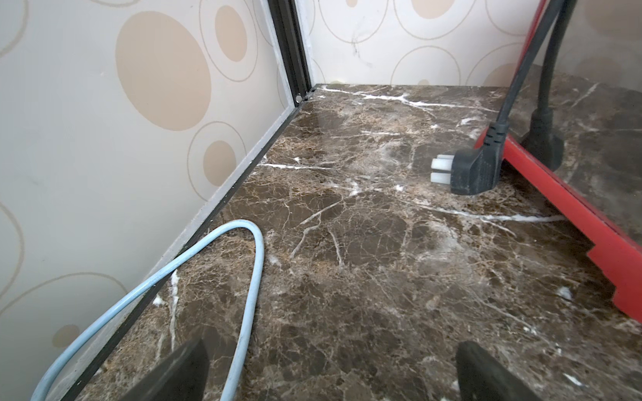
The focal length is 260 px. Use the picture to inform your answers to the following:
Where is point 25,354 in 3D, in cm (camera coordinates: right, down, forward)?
(-23.4, 11.5, 20.7)

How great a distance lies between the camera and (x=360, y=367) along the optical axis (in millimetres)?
157

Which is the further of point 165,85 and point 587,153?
point 165,85

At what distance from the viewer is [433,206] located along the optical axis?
22.8 cm

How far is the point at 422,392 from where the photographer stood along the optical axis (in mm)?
142

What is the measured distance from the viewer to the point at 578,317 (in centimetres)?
15.1

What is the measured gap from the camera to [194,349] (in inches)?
3.44

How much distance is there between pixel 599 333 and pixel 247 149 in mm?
414

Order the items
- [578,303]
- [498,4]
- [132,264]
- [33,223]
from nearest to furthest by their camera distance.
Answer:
[578,303]
[33,223]
[132,264]
[498,4]

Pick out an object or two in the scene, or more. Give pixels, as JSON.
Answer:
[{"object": "pale blue cord", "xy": [254, 283]}]

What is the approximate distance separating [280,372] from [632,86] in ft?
0.827

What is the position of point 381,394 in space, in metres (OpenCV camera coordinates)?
(0.036, 0.106, 0.146)

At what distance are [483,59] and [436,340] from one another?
37.3 centimetres

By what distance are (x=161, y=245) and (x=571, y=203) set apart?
1.235ft

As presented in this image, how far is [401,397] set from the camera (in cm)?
14.3

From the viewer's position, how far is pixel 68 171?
0.724 ft

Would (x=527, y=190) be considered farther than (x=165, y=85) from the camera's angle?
No

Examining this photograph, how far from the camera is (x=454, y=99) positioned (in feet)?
1.098
